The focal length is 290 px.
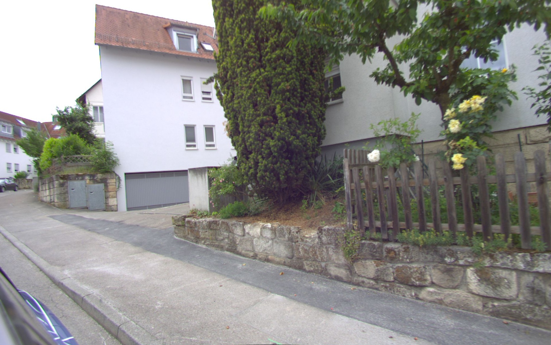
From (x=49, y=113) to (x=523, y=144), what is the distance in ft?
81.9

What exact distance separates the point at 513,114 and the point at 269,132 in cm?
420

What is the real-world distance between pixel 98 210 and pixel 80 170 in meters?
2.05

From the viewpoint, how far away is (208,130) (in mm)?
18091

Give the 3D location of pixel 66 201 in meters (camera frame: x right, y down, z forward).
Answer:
(-8.94, 1.25, 12.50)

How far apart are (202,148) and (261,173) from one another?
504 inches

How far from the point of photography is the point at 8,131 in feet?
138

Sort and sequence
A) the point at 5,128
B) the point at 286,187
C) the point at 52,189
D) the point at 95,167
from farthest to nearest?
the point at 5,128 > the point at 95,167 > the point at 52,189 > the point at 286,187

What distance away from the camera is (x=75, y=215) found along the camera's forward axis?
36.1ft

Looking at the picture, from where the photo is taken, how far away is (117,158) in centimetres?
1448

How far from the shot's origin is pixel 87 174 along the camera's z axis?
13.5 m

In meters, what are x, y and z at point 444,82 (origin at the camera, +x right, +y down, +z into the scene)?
(2.04, -1.01, 3.36)

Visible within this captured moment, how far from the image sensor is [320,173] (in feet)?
16.9

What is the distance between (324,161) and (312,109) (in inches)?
41.5

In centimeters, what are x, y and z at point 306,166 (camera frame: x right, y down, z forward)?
(56, -8, 460)

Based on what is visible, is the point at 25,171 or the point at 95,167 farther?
the point at 25,171

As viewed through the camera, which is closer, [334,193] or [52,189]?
[334,193]

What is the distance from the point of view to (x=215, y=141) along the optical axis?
56.0 feet

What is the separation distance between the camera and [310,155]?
15.1 ft

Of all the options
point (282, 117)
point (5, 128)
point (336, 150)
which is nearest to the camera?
point (282, 117)

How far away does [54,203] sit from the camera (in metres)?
12.4

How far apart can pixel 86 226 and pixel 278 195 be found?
6.04 metres

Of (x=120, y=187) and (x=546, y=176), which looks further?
(x=120, y=187)
